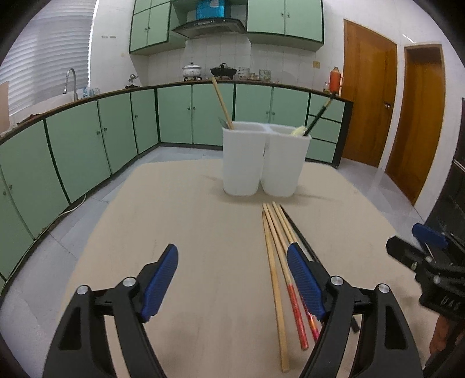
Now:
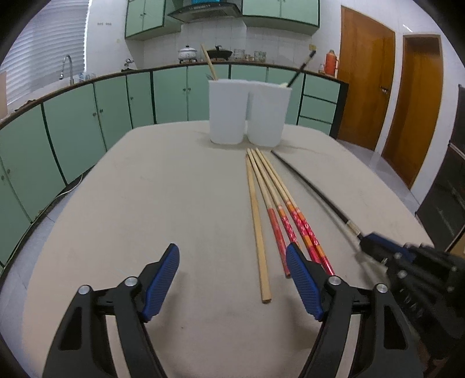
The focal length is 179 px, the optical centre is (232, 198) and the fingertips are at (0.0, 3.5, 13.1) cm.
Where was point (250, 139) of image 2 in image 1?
[265, 188]
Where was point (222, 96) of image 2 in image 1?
[237, 147]
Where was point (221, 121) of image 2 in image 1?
[236, 172]
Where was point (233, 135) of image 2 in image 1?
[247, 188]
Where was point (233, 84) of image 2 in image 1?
[249, 134]
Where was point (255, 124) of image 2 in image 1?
[271, 174]
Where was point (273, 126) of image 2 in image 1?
[289, 176]
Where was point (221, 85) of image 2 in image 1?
[236, 135]
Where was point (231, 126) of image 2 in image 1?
[246, 177]
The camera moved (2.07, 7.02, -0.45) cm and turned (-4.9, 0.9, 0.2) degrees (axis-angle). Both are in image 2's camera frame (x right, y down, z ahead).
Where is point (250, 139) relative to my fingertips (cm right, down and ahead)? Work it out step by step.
Match in image 1: (265, 188)
Lens distortion: too large to triangulate
Estimated depth: about 33.6 cm
Right of the camera: about 3.5 cm
Down from the camera: about -11.5 cm
Offset = (right, down, depth) - fingertips = (3.5, -11.5, 33.6) - (0.0, 3.5, 13.1) = (3.5, -15.0, 20.5) cm
Would the fingertips close on that exact spot? no
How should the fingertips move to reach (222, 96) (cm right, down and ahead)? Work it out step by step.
Match in image 1: (237, 147)
Lens distortion: too large to triangulate
Estimated depth: about 26.5 cm
Right of the camera: about -1.8 cm
Down from the camera: about -17.0 cm
Offset = (right, down, depth) - fingertips = (-1.8, -17.0, 26.5) - (0.0, 3.5, 13.1) = (-1.8, -20.5, 13.4) cm
Would the fingertips close on that exact spot? no
